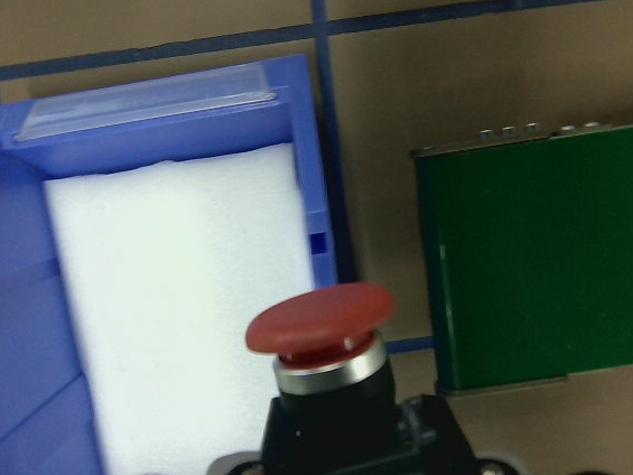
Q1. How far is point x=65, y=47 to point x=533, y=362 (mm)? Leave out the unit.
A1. 390

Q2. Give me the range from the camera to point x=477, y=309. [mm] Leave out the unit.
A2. 337

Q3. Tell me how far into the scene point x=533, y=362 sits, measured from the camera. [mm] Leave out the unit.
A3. 341

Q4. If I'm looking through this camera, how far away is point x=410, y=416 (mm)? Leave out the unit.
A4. 136

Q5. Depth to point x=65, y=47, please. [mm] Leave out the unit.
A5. 376

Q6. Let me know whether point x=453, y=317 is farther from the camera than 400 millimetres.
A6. No

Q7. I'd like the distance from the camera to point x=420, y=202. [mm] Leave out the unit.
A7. 332

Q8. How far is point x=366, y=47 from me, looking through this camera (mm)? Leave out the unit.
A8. 374

